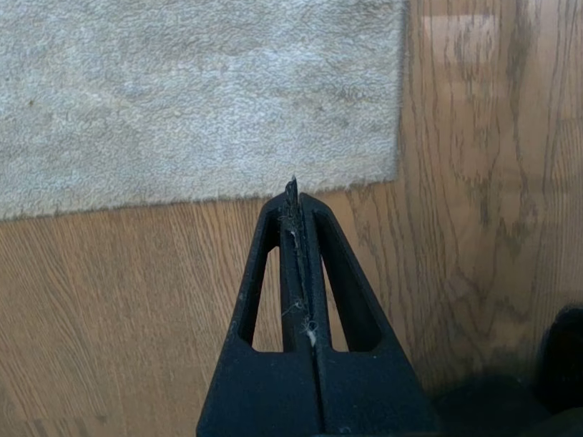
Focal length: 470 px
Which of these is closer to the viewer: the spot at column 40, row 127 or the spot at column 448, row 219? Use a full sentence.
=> Comparing how far the spot at column 40, row 127 and the spot at column 448, row 219 are from the camera, the nearer is the spot at column 40, row 127.
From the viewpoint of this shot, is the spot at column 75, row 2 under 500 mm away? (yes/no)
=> yes
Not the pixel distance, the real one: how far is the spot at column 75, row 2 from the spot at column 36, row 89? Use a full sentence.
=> The vector from the spot at column 75, row 2 to the spot at column 36, row 89 has a length of 87 mm.
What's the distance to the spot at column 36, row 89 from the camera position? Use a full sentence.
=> The distance between the camera and the spot at column 36, row 89 comes out to 412 mm.
